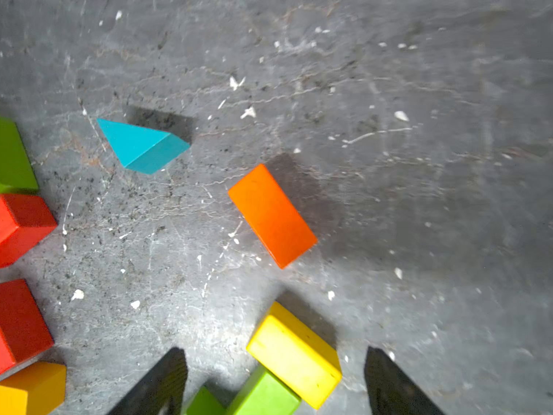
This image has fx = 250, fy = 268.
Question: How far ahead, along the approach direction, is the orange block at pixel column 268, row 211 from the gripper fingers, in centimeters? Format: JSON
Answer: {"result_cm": 8.0}

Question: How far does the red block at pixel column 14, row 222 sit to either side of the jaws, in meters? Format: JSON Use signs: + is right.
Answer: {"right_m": -0.193}

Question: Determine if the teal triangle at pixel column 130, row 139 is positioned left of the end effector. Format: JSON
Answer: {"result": true}

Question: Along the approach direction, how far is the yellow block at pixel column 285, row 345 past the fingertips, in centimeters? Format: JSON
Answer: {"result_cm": 4.5}

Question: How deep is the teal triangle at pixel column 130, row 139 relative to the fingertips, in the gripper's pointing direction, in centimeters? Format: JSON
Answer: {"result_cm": 10.7}

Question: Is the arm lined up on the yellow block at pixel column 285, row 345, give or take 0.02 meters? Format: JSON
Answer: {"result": false}

